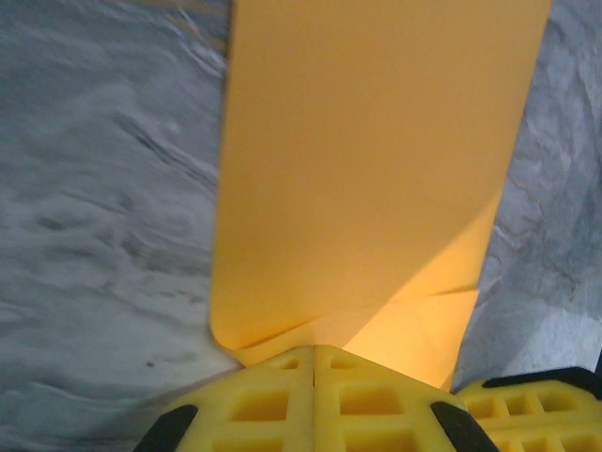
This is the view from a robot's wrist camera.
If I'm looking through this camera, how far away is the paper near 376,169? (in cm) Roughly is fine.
9 centimetres
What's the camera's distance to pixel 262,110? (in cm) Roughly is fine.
7 centimetres
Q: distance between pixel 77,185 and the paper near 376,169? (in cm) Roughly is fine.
6 centimetres
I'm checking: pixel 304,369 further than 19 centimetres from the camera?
No
